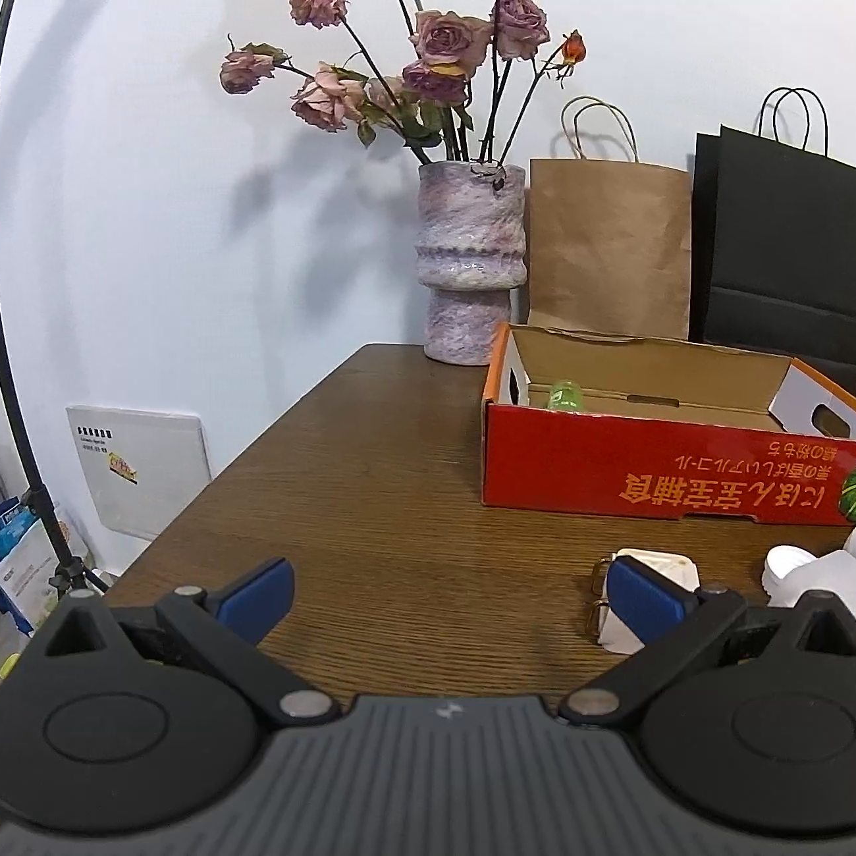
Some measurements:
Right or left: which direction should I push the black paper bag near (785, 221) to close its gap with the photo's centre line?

left

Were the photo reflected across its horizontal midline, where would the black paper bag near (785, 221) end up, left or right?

right

